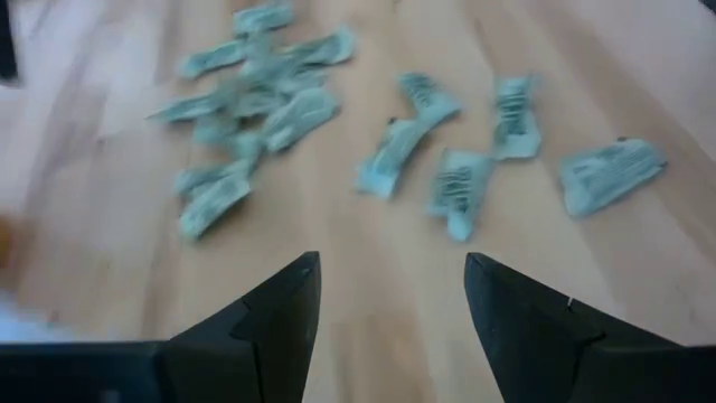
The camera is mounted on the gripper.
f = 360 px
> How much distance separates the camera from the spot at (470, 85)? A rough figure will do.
24 cm
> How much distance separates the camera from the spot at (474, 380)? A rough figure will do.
16 cm
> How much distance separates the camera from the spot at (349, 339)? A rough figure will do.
18 cm
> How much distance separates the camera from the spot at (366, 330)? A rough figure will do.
18 cm
